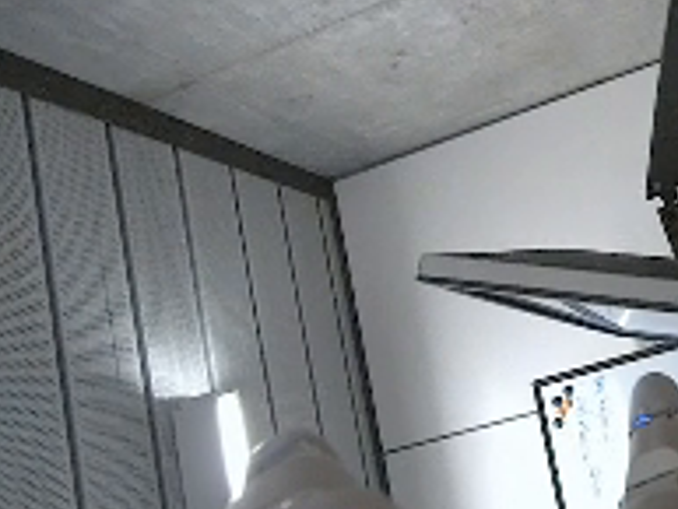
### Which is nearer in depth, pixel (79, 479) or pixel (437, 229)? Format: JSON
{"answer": "pixel (79, 479)"}

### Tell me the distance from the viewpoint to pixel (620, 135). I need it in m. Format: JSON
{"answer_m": 2.29}

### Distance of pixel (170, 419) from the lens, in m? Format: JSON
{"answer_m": 2.00}

